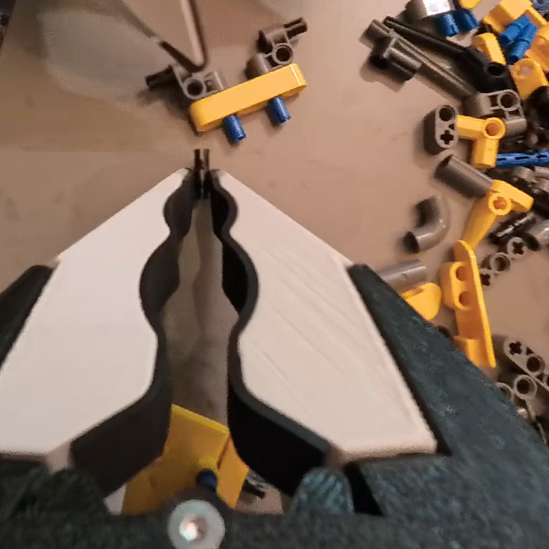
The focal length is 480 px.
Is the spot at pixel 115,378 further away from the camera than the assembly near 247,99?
No

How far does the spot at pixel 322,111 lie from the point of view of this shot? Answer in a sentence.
The distance between the lens and the spot at pixel 322,111 is 16 centimetres.

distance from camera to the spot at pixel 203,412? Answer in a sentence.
As far as I can tell, the spot at pixel 203,412 is 16 centimetres from the camera.

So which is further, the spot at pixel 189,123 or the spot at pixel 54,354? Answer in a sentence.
Between the spot at pixel 189,123 and the spot at pixel 54,354, the object deeper in the scene is the spot at pixel 189,123.

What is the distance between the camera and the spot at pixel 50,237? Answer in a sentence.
The distance between the lens and the spot at pixel 50,237 is 15 centimetres.

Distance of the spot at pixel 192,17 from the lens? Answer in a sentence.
The distance from the camera to the spot at pixel 192,17 is 12 centimetres.

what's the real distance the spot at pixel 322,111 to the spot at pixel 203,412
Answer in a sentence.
The straight-line distance between the spot at pixel 322,111 and the spot at pixel 203,412 is 11 centimetres.

